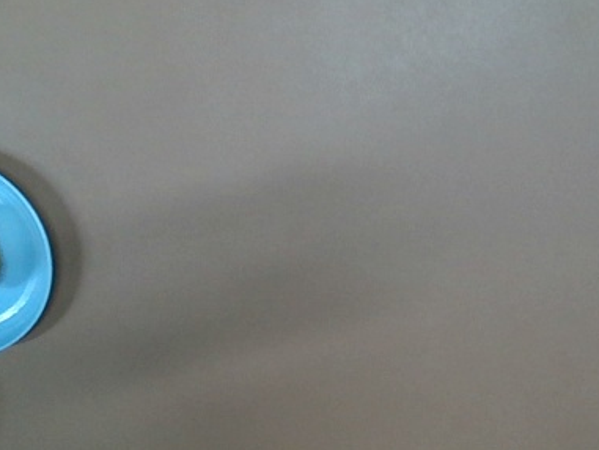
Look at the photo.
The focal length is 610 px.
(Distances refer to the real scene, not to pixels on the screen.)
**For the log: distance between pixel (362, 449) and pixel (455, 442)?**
Measured in 3D, the distance from pixel (362, 449) to pixel (455, 442) is 9.6 cm.

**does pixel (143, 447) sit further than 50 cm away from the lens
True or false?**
True

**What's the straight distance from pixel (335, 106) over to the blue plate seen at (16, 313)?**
Taking depth into account, pixel (335, 106) and the blue plate seen at (16, 313) are 36.1 cm apart.

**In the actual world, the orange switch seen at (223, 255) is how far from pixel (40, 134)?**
I can't find the orange switch in this picture.

